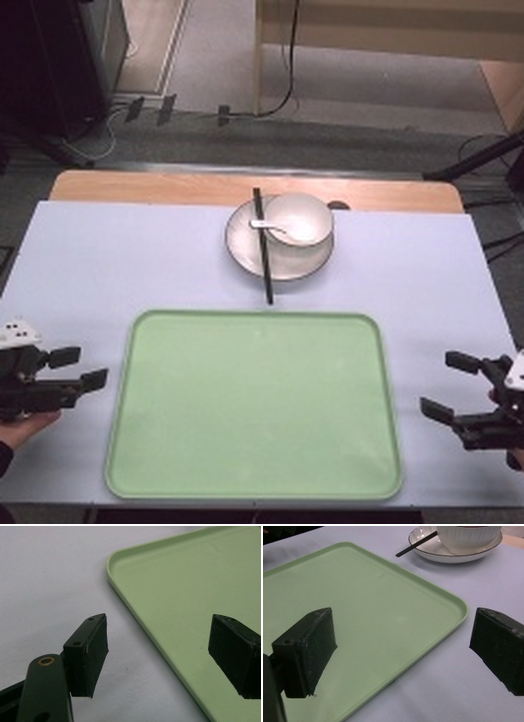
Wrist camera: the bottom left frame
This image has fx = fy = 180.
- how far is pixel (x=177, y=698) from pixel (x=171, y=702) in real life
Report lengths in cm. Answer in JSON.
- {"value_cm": 0.7}
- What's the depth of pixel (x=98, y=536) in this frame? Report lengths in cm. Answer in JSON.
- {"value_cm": 23.1}
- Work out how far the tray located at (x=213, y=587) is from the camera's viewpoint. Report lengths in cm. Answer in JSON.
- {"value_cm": 22.7}
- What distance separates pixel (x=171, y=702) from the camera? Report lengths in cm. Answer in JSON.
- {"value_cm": 15.1}
